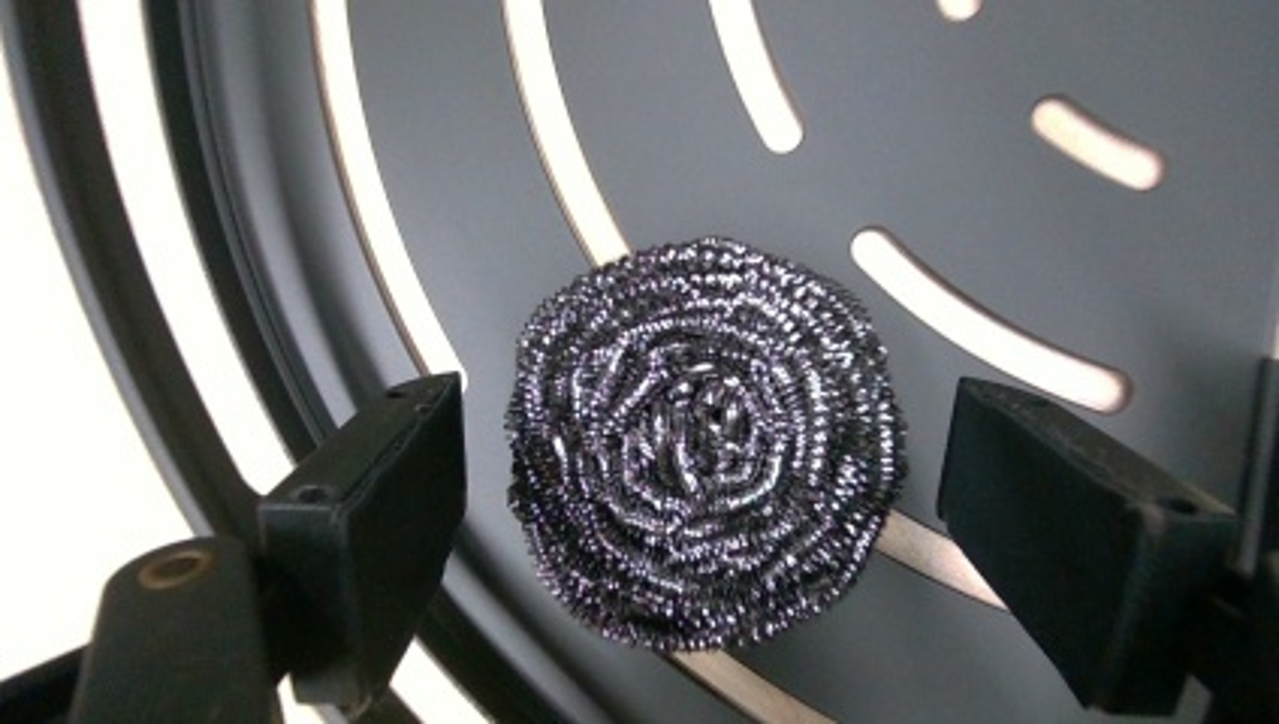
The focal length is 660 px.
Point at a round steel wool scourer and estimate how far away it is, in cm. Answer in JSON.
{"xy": [704, 414], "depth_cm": 10.5}
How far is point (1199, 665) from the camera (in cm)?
6.3
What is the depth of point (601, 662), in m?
0.131
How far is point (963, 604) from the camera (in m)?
0.124
